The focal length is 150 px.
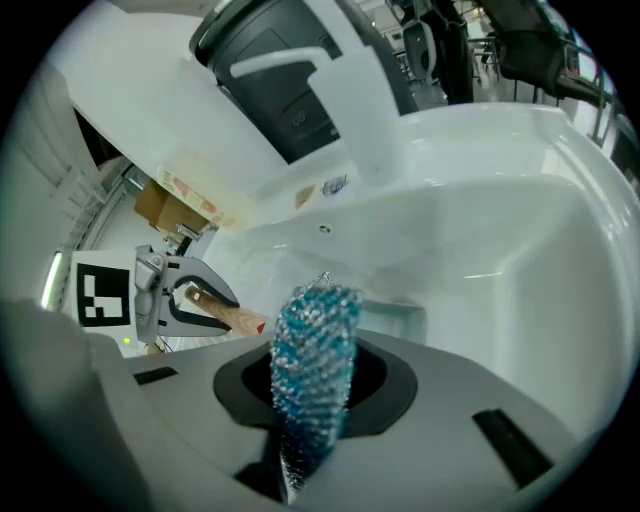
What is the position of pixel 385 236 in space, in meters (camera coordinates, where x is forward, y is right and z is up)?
(0.177, 0.081, 0.022)

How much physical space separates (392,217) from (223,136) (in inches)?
19.77

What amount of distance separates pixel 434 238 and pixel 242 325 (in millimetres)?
267

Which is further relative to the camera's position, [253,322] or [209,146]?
[209,146]

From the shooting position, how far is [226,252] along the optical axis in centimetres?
35.8

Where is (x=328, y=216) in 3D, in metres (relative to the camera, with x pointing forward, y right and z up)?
(0.186, 0.011, 0.048)

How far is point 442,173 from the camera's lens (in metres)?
0.101

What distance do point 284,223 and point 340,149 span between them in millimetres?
137

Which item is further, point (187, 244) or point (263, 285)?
point (187, 244)

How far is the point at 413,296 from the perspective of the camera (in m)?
0.208

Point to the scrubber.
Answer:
[311, 349]

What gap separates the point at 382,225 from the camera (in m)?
0.166

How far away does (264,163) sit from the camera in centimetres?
44.2

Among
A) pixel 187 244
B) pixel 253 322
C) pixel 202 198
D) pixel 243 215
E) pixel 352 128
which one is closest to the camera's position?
pixel 352 128

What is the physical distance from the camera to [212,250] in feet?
1.189

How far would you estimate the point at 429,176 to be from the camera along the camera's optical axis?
0.356ft

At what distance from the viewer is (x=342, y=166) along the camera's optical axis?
18.8 cm

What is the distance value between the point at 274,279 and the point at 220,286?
0.095m
